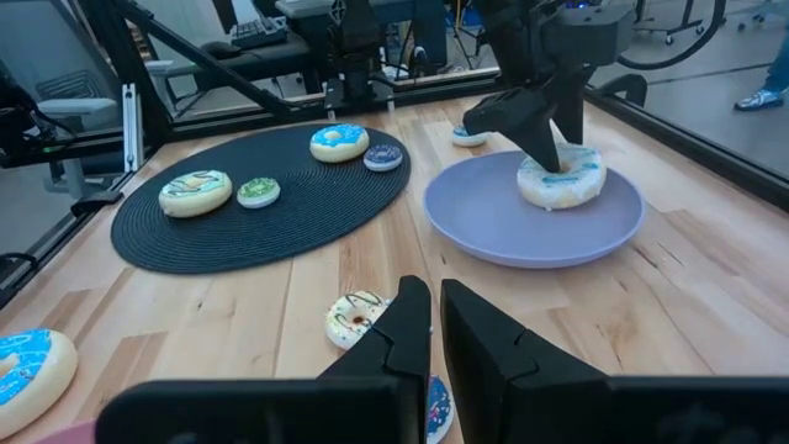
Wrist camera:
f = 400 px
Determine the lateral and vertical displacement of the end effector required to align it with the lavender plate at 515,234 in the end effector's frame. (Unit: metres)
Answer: 0.098 m right, then 0.079 m down.
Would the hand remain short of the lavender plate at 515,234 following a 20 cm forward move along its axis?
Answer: Yep.
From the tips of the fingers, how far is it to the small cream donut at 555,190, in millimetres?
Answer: 302 mm.
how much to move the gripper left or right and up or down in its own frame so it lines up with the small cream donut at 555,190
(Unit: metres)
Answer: 0.137 m right, then 0.044 m down.
